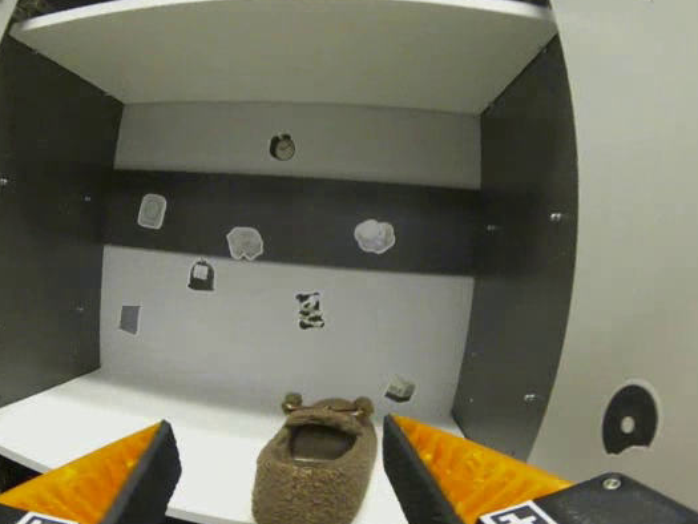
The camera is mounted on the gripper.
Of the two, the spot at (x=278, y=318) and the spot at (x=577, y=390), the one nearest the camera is the spot at (x=577, y=390).
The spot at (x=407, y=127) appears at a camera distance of 52.6 centimetres.
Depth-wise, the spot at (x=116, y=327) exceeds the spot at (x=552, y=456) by 29.7 centimetres.
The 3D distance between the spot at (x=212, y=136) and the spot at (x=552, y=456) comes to 54.7 centimetres.
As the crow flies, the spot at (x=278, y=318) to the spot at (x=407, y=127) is 32.6 centimetres.
